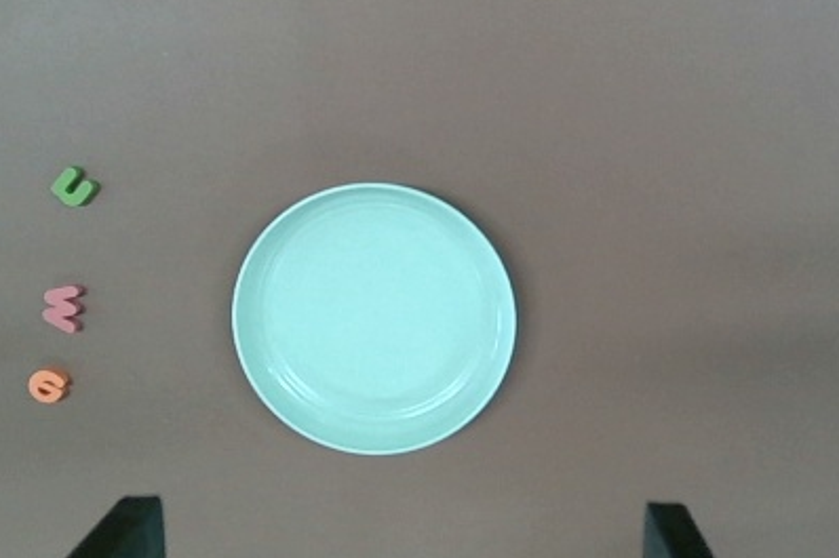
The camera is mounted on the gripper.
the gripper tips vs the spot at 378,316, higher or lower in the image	lower
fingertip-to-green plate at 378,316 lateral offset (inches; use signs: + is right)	-1.9
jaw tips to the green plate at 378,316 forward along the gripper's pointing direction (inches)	16.8
